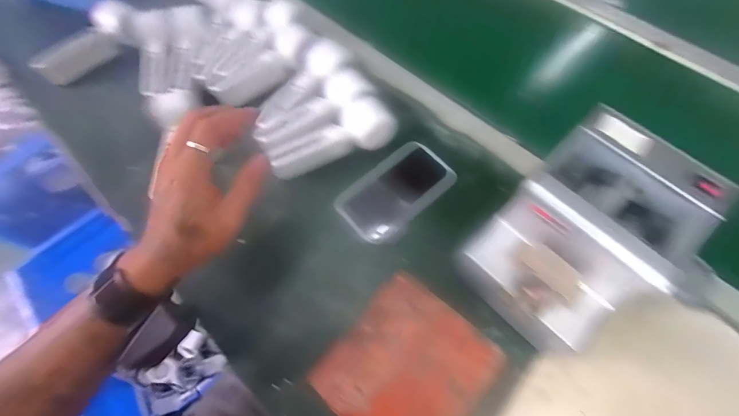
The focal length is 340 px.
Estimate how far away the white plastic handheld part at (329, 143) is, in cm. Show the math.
Edges: (269, 159), (392, 114)
True size ≈ 17.4 cm
Size in pixels = √((392 - 269)² + (159 - 114)²) = 131 px
Depth = focal length · true size / size in pixels = 340 · 17.4 / 131 = 45.2 cm
